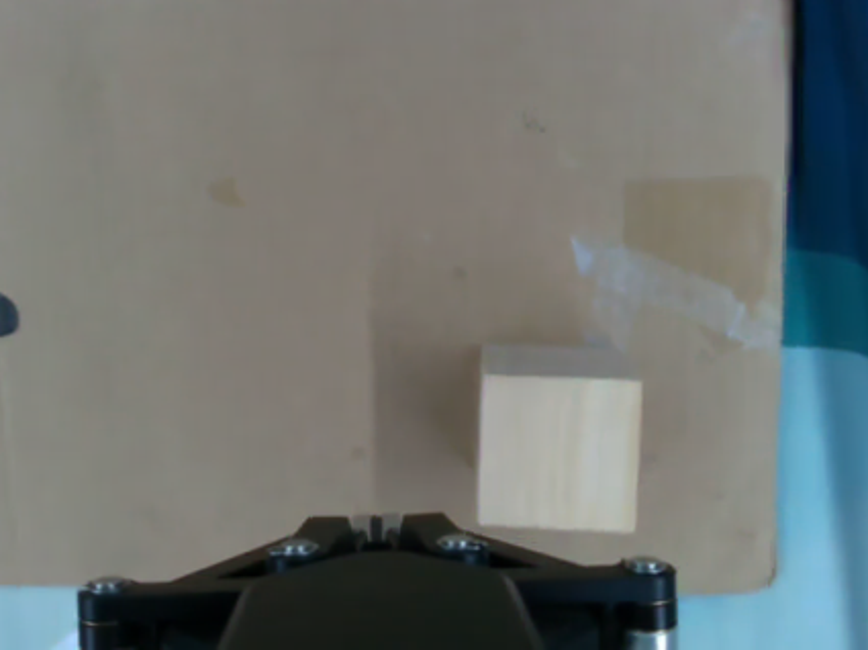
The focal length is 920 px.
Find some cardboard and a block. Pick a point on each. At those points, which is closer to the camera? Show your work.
Cardboard: pixel (305, 162), depth ≈ 40.7 cm
Block: pixel (560, 393), depth ≈ 34.8 cm
Compare the depths: 34.8 < 40.7
Answer: block
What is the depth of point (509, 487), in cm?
35.5
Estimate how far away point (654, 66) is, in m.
0.39
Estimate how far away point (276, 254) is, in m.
0.41
